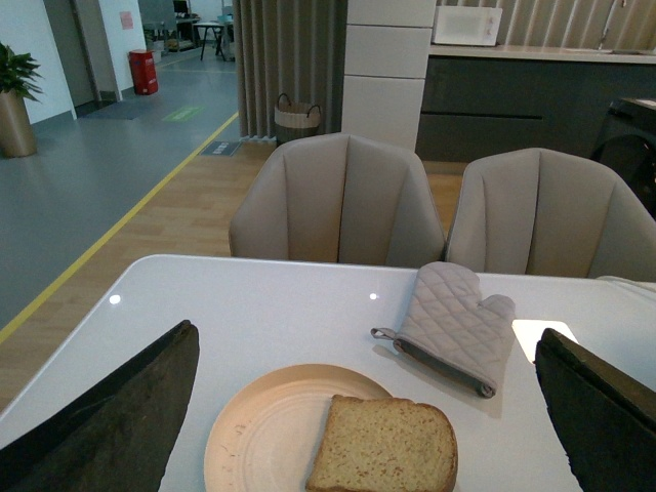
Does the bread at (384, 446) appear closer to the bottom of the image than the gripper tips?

yes

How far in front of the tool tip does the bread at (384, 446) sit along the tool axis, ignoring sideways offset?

18.1 cm

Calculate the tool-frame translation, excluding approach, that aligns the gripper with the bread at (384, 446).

right: 4.9 cm / down: 30.8 cm

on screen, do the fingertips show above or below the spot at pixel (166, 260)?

below

